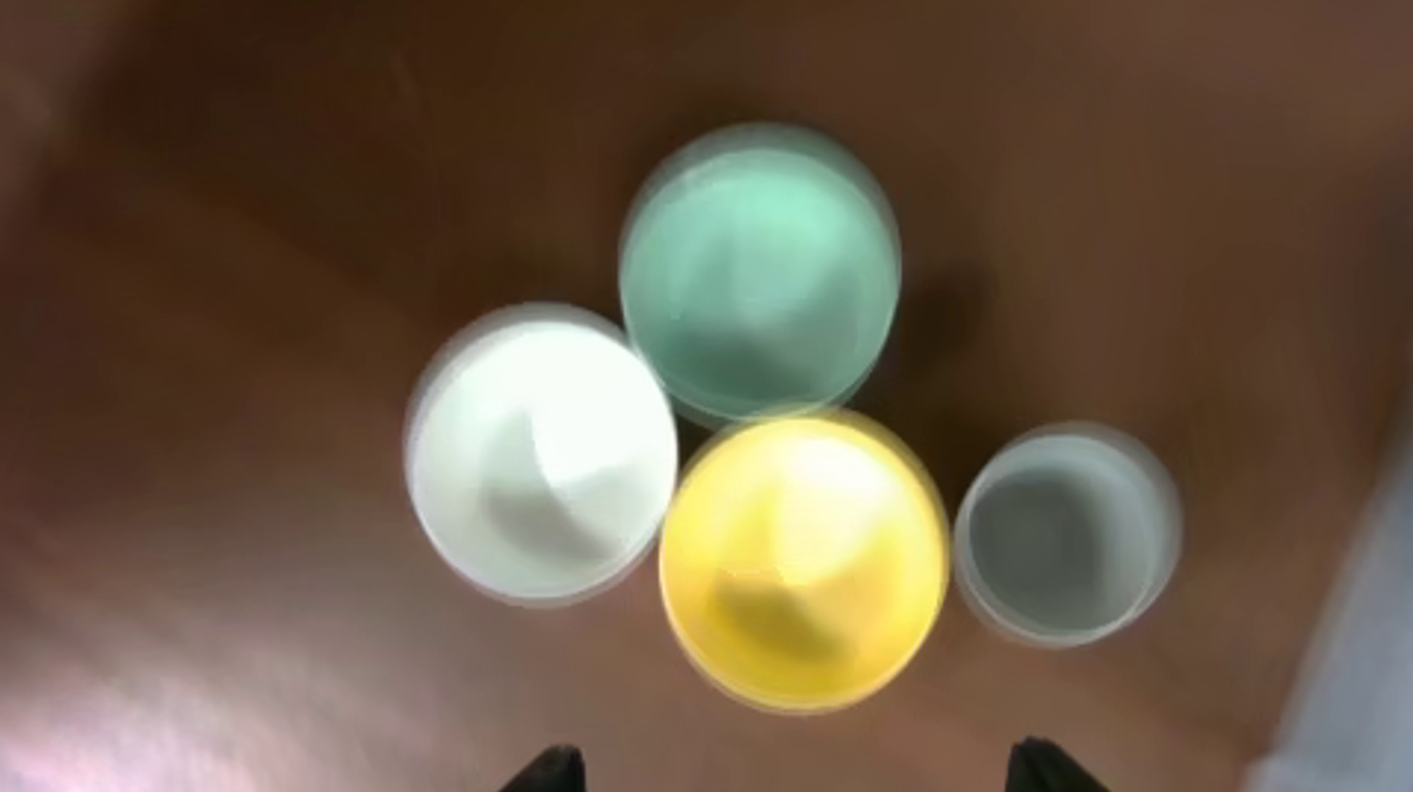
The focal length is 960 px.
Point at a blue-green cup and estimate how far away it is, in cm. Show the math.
Position in the image: (758, 279)
Endpoints: (623, 293), (897, 246)
Span in pixels = √((897 − 623)² + (293 − 246)²) = 278 px
Actual span ≈ 12.1 cm
Depth = focal length × actual span / span in pixels = 960 × 12.1 / 278 = 41.8 cm
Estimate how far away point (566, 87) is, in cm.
47.6
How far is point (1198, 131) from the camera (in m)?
0.447
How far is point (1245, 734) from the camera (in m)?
0.421
